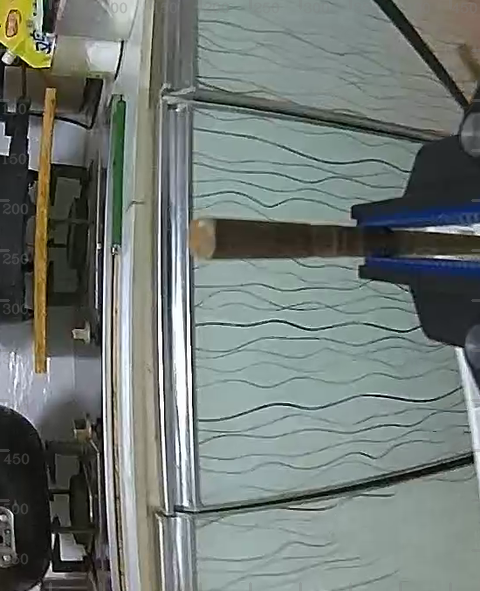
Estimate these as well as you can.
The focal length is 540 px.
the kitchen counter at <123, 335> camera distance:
56.1 cm
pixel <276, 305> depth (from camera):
59.0 cm
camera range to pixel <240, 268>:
57.9 cm
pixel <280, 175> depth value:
60.5 cm
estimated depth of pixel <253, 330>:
57.9 cm
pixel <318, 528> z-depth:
58.7 cm
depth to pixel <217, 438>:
55.4 cm
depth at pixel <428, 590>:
64.2 cm
